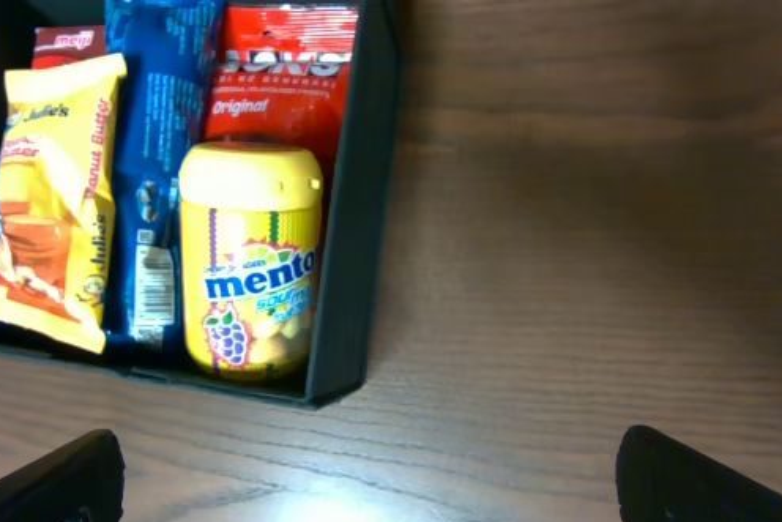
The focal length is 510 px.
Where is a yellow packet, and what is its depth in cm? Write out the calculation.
Position in the image: (57, 205)
Edge pixels: (44, 332), (64, 67)
Size in pixels = √((64 - 44)² + (332 - 67)²) = 266 px
Actual size ≈ 11.5 cm
Distance = focal length × actual size / size in pixels = 510 × 11.5 / 266 = 22.0 cm
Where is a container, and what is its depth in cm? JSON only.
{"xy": [347, 313], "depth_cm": 21.7}
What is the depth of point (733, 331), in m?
0.23
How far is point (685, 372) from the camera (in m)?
0.23
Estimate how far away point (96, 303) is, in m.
0.21
